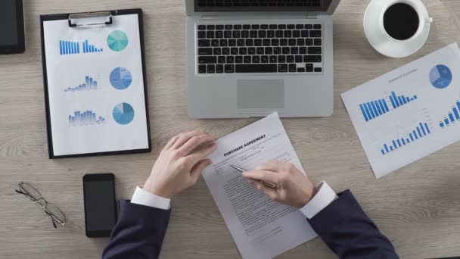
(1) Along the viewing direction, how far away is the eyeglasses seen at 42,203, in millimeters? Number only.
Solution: 1488
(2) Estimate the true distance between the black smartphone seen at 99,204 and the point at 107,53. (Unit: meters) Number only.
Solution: 0.335
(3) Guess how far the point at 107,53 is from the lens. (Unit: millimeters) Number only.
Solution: 1474
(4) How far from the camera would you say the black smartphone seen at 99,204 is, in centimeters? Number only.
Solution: 147.5
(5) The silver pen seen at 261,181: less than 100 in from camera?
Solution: Yes.
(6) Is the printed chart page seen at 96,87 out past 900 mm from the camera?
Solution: Yes.
